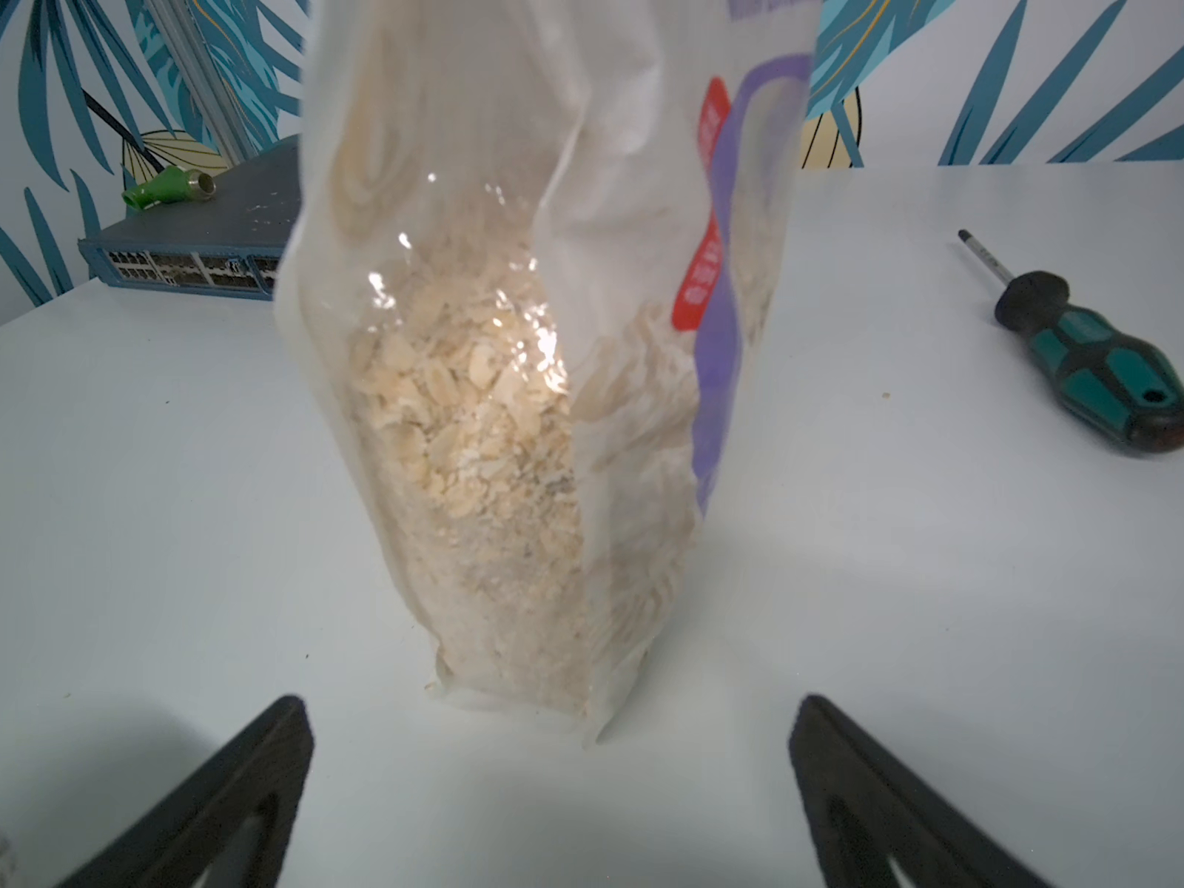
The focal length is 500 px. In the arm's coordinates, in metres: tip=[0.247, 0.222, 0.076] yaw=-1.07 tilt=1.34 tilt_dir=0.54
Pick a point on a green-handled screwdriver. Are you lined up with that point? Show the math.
Green-handled screwdriver: at (1114, 380)
Where the gripper would land if it went straight down: (586, 829)
Error right in the image ≈ 0.205 m
Error up in the image ≈ 0.115 m
Image right, in the arm's axes = (cos(yaw), sin(yaw)) = (cos(-1.07), sin(-1.07)) = (0.480, -0.877)
Image up, in the arm's axes = (-sin(yaw), cos(yaw)) = (0.877, 0.480)
Move = error right × image right + error up × image up = 0.205 × (0.480, -0.877) + 0.115 × (0.877, 0.480) = (0.199, -0.125) m
Target = tip + move = (0.247, 0.222) + (0.199, -0.125) = (0.446, 0.097) m
Length of the move = √(0.199² + (-0.125)²) = 0.235 m
Lined up (within 0.02 m)? 0.235 ≥ 0.02, so no
